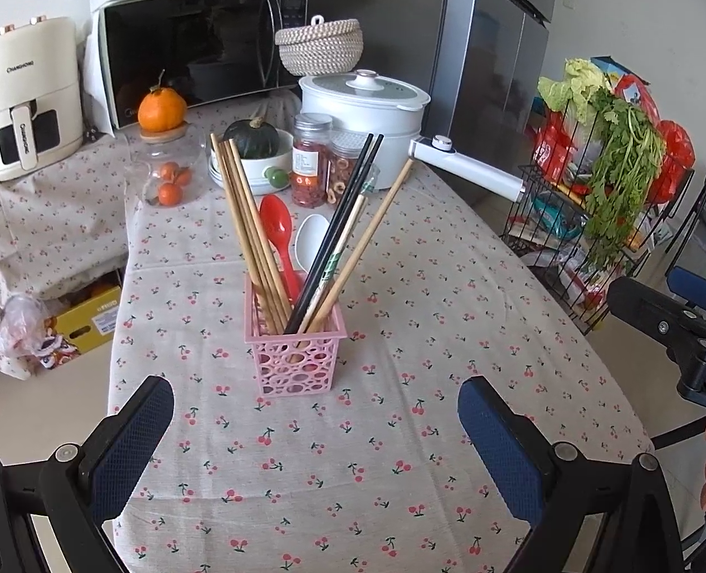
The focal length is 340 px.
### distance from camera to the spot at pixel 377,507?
24.9 cm

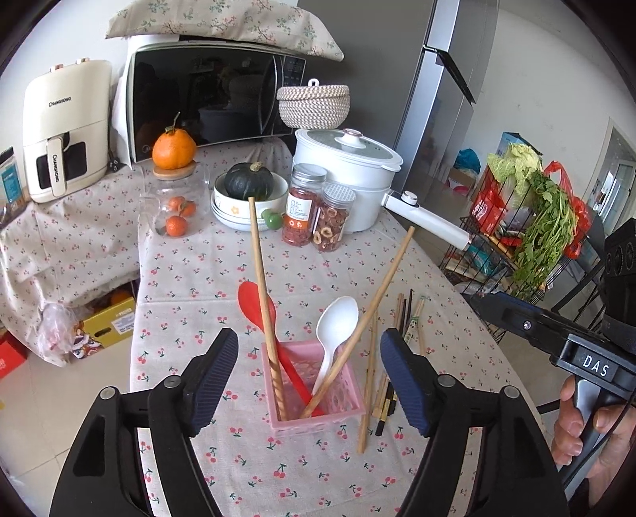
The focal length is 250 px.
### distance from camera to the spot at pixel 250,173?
42.9 cm

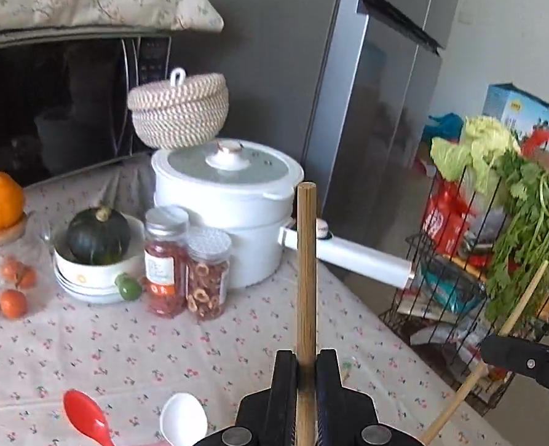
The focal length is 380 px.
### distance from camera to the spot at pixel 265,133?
83.1 cm

